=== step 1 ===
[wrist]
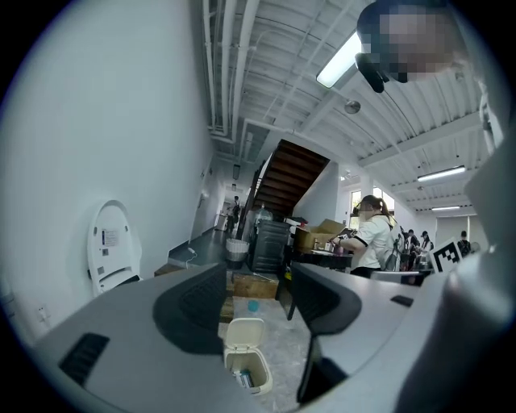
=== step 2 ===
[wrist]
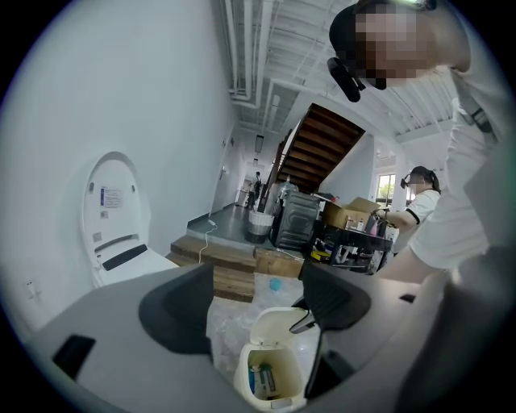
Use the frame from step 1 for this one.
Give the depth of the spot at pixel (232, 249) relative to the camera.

Close to 1.67 m.

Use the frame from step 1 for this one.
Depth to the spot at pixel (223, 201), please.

Depth: 4.28 m.

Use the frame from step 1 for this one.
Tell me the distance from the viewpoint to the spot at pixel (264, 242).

Somewhere near 1.83 m.

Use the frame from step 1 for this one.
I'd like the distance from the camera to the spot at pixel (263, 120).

Depth: 1.83 m.

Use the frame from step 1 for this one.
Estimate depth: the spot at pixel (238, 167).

About 3.44 m.

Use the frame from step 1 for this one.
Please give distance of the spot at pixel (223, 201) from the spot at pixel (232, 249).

I get 2.88 m.

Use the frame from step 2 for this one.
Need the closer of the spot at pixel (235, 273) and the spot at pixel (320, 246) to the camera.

The spot at pixel (235, 273) is nearer.

